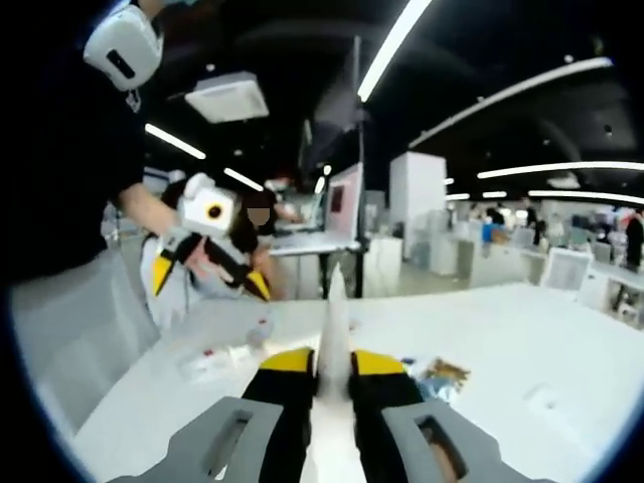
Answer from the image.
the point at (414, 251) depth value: 416.4 centimetres
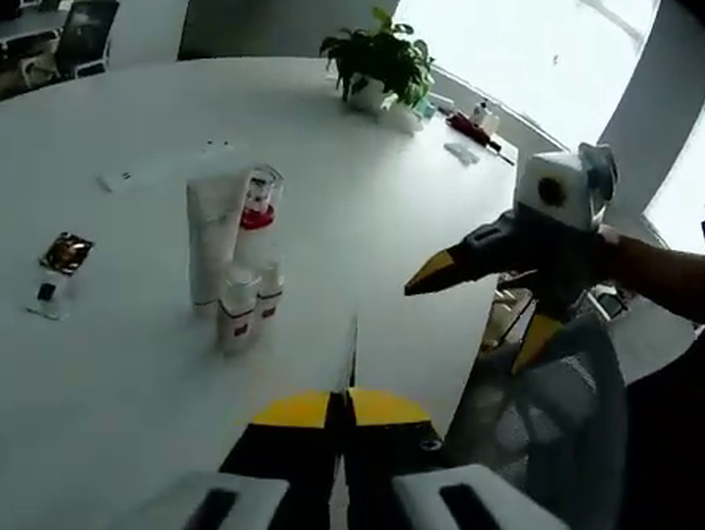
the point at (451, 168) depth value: 96.8 centimetres
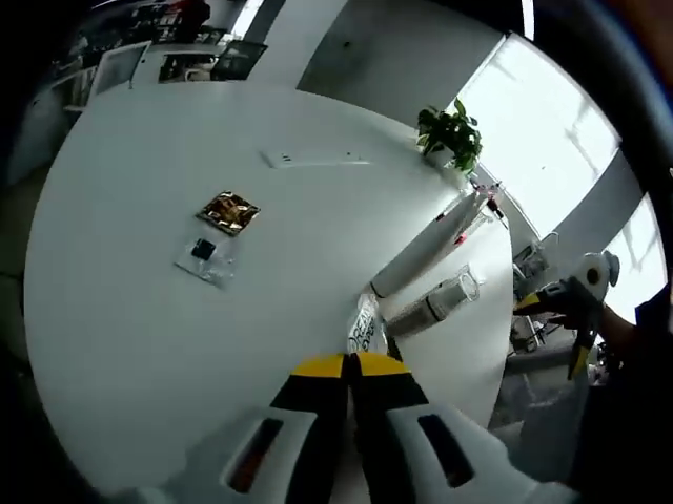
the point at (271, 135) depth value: 41.2 centimetres
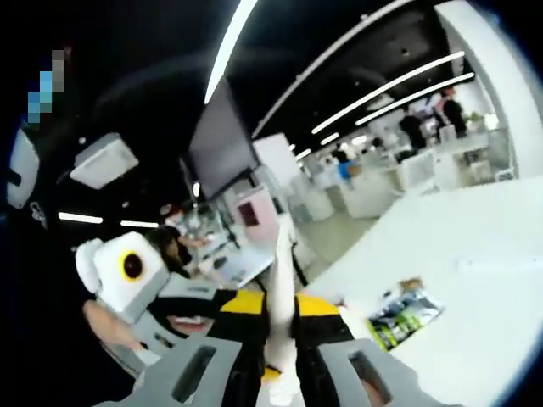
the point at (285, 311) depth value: 8.5 centimetres
